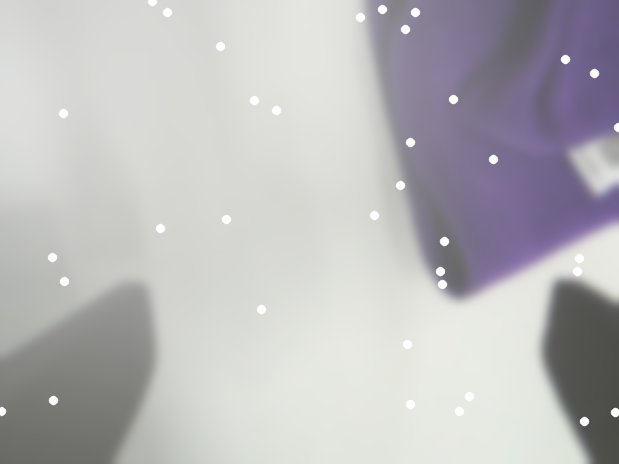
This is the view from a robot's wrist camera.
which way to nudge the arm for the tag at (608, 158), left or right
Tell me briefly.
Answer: Right, no doubt.
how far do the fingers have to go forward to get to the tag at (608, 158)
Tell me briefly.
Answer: The tag at (608, 158): 4.2 in.
